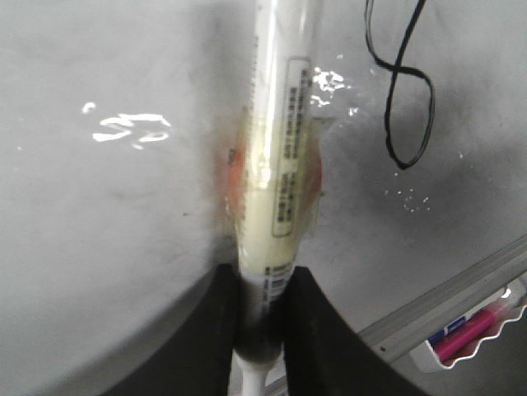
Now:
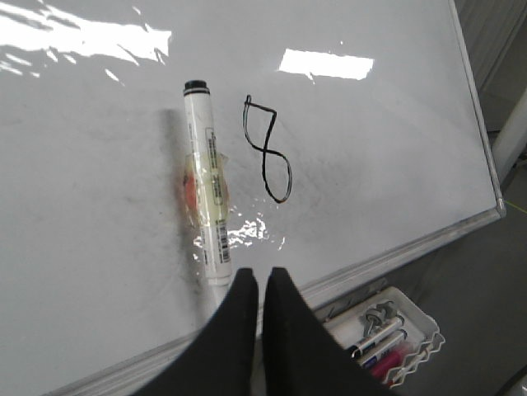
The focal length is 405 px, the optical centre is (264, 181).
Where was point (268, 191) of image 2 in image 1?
[389, 150]
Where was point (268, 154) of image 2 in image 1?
[400, 76]
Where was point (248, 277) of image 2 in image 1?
on the gripper
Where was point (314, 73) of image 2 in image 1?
out of view
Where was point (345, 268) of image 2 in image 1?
[481, 260]
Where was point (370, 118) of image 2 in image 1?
out of view
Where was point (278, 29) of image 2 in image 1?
out of view
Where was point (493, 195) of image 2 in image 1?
out of view
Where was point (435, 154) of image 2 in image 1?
out of view
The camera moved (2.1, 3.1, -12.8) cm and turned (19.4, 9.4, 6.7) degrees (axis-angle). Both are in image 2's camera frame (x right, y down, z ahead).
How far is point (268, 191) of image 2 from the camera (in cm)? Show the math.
Match in image 1: (389, 150)
Lens distortion: small
With the camera's turn undone = (389, 150) rotated by (-19.4, -9.4, -6.7) degrees = (325, 278)
Parallax in y = 278 - 191 = 87 px
Pixels from centre = 278 - 181 = 97 px
Depth = (focal length × move down - pixels from centre × move ahead) / parallax = (405 × 3.1 - 97 × (-12.8)) / 87 = (1255.5 - (-1241.6)) / 87 = 2497.1 / 87 = 28.7 cm
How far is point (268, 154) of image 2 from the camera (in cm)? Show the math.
Match in image 1: (400, 76)
Lens distortion: small
With the camera's turn undone = (400, 76) rotated by (-19.4, -9.4, -6.7) degrees = (321, 206)
Parallax in x = 321 - 268 = 53 px
Pixels from centre = 321 - 264 = 57 px
Depth = (focal length × move right - pixels from centre × move ahead) / parallax = (405 × 2.1 - 57 × (-12.8)) / 53 = (850.5 - (-729.6)) / 53 = 1580.1 / 53 = 29.8 cm
